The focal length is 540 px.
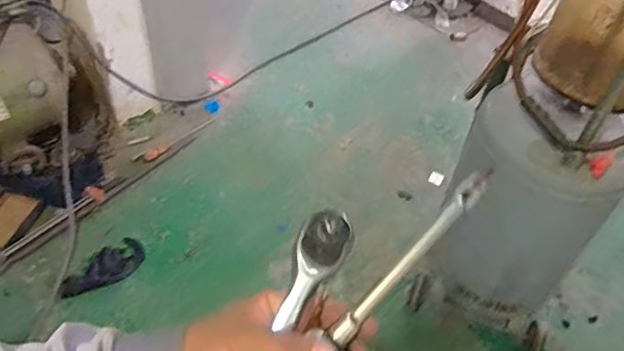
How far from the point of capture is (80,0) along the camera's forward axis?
67.86 inches

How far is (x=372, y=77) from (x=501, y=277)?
115.9 centimetres

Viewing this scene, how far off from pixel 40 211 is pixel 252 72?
3.461ft

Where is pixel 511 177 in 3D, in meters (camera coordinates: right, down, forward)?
(0.569, 0.005, 1.570)

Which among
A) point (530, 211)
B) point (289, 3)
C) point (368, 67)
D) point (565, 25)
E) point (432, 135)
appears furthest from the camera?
point (289, 3)

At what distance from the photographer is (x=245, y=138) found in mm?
2084

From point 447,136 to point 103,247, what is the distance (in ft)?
4.314

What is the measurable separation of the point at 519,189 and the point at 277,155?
85.2cm

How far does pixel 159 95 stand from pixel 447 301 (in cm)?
128.5

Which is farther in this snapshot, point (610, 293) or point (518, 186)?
point (610, 293)

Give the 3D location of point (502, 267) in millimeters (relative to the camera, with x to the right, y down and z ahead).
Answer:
(539, 260, 1572)

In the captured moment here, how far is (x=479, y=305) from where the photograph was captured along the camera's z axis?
5.160 ft

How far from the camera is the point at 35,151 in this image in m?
1.897

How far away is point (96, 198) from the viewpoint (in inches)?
73.29

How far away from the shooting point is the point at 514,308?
5.092 ft

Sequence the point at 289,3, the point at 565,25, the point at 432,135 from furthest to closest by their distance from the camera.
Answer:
the point at 289,3, the point at 432,135, the point at 565,25

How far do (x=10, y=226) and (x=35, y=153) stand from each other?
286 mm

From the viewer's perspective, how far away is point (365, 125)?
2.232m

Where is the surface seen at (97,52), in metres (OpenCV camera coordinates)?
(-0.724, -0.416, 1.793)

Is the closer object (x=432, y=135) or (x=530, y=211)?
(x=530, y=211)

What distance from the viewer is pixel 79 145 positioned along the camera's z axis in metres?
1.973

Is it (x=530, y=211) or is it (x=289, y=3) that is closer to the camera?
(x=530, y=211)

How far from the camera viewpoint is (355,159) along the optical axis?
2089 mm
